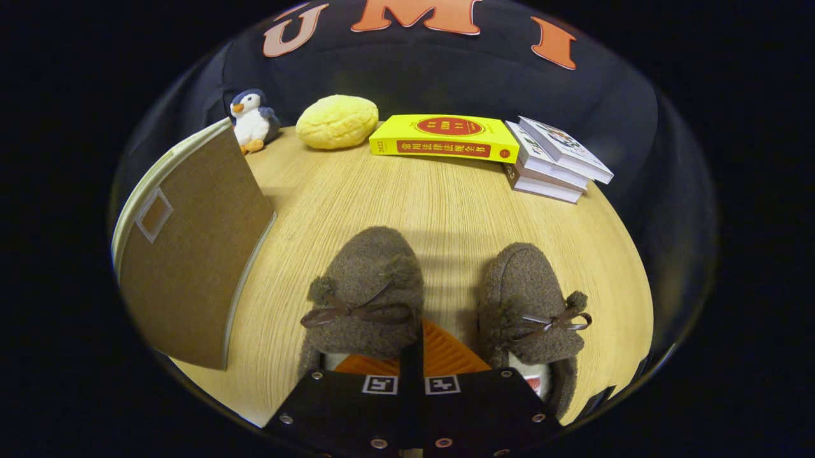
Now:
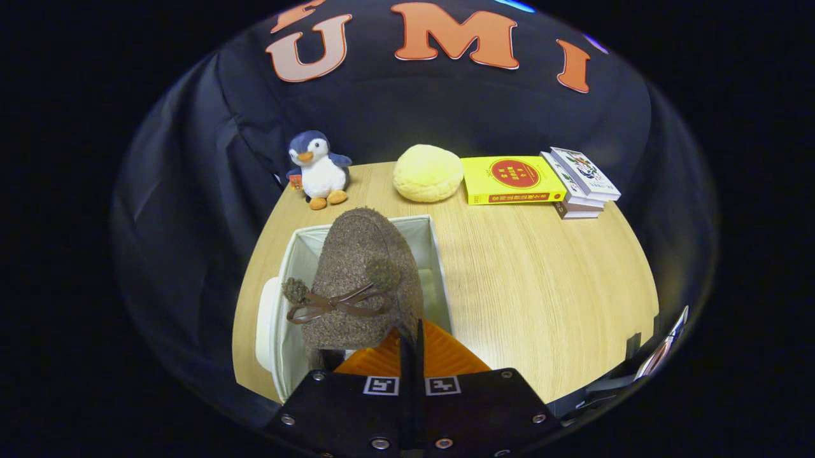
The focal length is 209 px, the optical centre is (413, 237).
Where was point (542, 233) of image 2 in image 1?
[467, 197]
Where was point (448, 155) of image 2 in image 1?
[363, 102]
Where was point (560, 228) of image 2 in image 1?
[506, 199]
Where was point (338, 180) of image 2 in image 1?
[259, 129]
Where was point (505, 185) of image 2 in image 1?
[426, 133]
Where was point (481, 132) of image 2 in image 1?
[433, 96]
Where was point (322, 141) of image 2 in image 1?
[255, 96]
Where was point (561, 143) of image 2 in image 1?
[538, 119]
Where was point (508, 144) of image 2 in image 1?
[467, 112]
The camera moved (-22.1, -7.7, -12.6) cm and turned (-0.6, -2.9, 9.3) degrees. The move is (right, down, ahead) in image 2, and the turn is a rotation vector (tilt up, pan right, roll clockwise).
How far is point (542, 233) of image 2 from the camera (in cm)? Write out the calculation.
Match in image 1: (467, 197)
Lens distortion: too large to triangulate
Depth by eye: about 42.7 cm
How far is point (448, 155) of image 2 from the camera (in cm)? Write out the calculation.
Match in image 1: (363, 102)
Lens distortion: too large to triangulate
Depth by eye: about 45.0 cm
